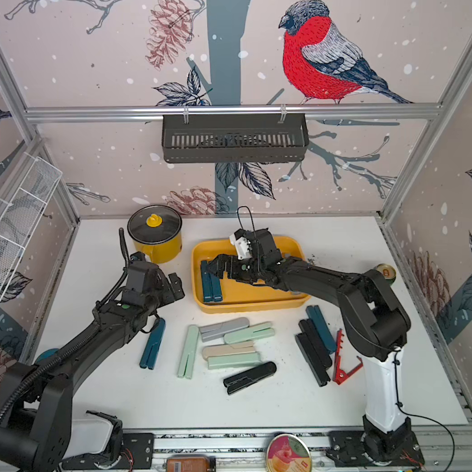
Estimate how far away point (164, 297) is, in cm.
80.3
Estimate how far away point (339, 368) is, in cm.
85.6
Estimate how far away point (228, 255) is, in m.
0.893
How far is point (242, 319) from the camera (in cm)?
95.7
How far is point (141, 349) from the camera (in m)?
0.902
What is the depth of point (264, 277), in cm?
77.4
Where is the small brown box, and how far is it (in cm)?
(179, 467), 69.1 cm
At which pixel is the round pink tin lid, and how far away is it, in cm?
(288, 457), 70.5 cm
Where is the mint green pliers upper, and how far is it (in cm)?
(266, 329), 92.3 cm
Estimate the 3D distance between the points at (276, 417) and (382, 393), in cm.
30.8
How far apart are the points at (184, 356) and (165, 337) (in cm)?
9.0
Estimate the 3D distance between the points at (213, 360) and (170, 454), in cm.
23.0
